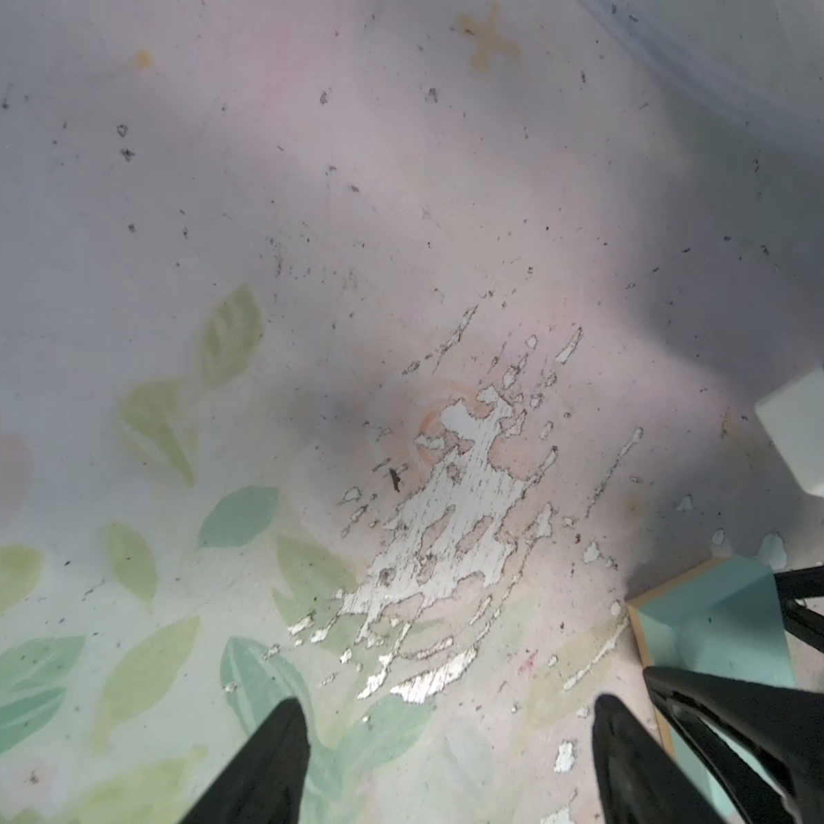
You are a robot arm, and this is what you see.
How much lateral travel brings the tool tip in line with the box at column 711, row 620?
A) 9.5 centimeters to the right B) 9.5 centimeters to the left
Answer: A)
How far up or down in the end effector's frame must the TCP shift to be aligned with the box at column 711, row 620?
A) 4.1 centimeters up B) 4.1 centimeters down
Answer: B)
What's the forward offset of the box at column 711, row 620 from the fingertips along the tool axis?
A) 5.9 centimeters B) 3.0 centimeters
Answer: A)
